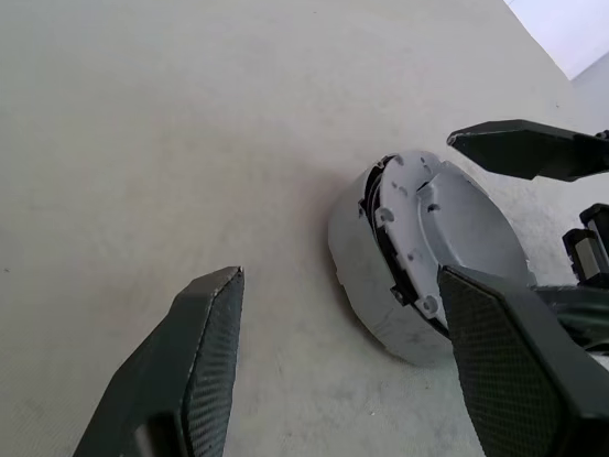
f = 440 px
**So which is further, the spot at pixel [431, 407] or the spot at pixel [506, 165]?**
The spot at pixel [506, 165]

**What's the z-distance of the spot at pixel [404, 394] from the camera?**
16.7 centimeters

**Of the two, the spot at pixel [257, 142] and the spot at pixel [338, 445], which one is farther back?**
The spot at pixel [257, 142]

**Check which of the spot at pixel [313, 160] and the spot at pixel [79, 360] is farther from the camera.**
The spot at pixel [313, 160]

